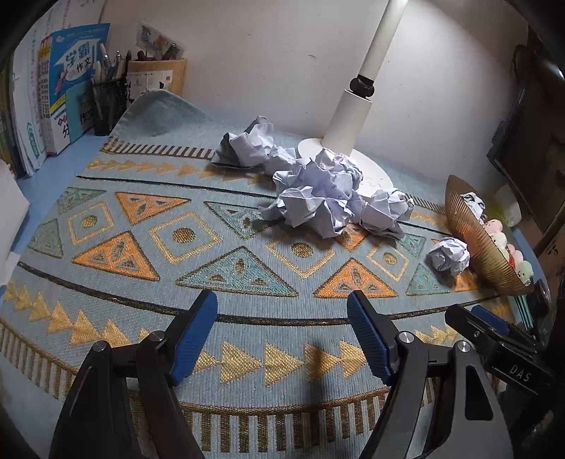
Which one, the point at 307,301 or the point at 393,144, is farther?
the point at 393,144

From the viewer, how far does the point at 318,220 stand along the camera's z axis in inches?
7.23

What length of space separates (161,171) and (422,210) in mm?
391

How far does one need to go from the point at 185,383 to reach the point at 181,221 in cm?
12.9

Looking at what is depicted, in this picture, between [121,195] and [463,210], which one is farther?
[463,210]

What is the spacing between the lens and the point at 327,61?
26.3 cm

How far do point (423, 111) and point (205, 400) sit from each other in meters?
0.523

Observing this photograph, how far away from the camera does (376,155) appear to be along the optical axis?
0.391 meters

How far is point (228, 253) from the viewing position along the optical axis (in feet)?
0.543

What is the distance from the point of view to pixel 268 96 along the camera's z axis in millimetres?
308

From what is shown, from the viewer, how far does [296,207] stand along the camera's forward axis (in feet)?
0.551

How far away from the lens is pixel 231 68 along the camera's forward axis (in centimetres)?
26.5

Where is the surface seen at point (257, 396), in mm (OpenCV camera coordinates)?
(-13, 94, 101)

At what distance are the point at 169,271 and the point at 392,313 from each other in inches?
7.24

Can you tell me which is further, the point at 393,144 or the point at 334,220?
the point at 393,144

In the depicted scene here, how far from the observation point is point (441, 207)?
14.09 inches

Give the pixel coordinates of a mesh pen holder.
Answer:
(106, 102)

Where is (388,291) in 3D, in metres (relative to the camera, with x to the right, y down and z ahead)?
(0.101, 0.052, 0.179)
